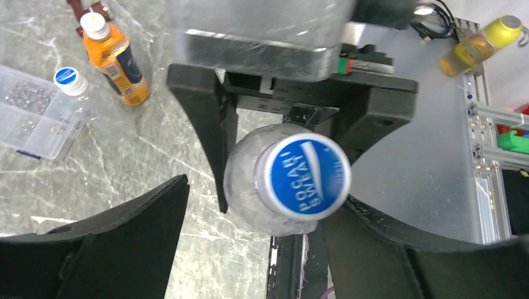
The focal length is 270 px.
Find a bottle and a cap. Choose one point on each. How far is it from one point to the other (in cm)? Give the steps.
Bottle: pixel (107, 45), depth ≈ 38.5 cm
Cap: pixel (304, 166), depth ≈ 8.8 cm
Difference across the image ≈ 28.6 cm
Depth difference = 38.5 - 8.8 = 29.7 cm
Total distance = √(difference across the image² + depth difference²) = √(28.6² + 29.7²) = 41.2 cm
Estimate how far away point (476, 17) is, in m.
0.885
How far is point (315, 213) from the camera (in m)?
0.089
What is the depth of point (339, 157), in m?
0.089
